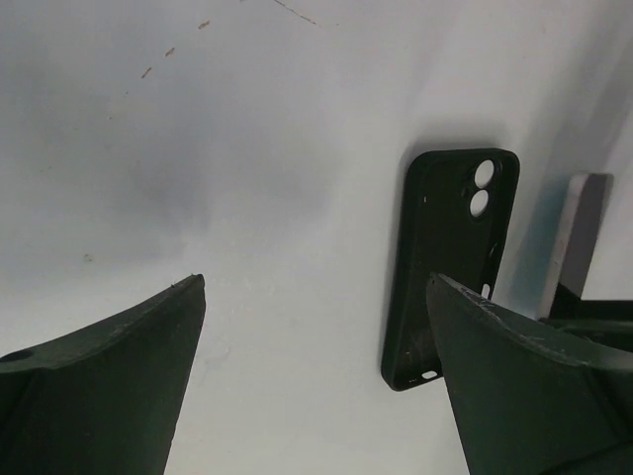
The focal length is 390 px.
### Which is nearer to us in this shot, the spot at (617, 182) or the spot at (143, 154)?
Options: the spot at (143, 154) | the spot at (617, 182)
the spot at (143, 154)

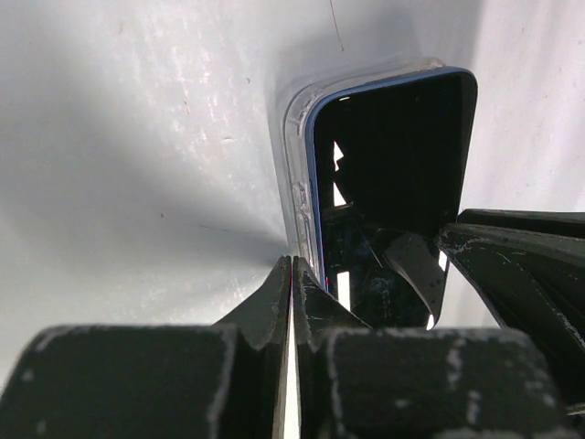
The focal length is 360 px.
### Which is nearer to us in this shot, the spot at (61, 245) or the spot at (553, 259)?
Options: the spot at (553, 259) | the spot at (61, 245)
the spot at (61, 245)

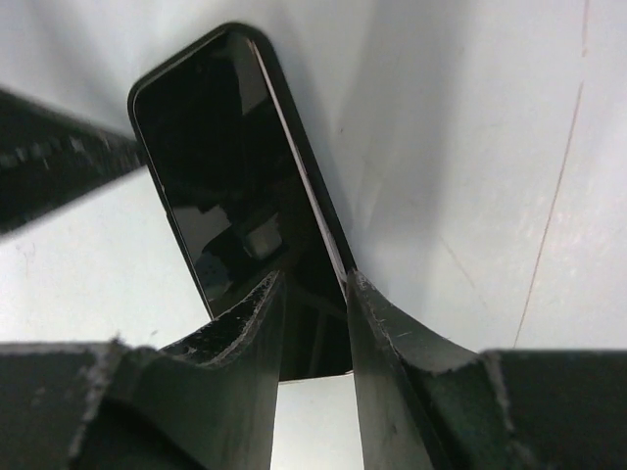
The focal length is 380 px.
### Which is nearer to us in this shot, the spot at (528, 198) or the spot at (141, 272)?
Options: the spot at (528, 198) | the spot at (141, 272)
the spot at (528, 198)

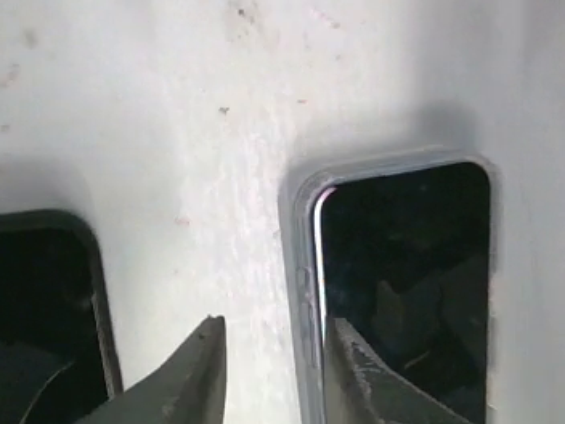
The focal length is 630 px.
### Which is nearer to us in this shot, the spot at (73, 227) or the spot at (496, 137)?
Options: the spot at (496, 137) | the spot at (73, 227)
the spot at (73, 227)

